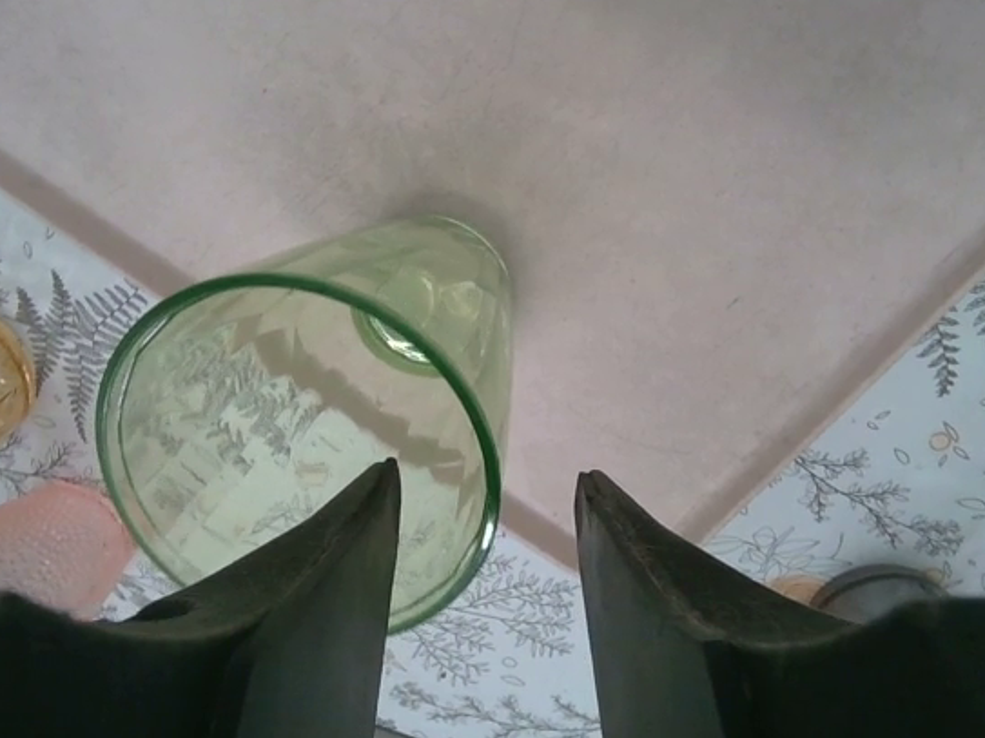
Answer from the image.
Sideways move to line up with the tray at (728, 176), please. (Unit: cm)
7.9 cm to the right.

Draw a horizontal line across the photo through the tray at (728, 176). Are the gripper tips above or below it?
Below.

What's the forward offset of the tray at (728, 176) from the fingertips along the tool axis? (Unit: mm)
128 mm.

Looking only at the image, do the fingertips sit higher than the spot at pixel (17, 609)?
Yes.

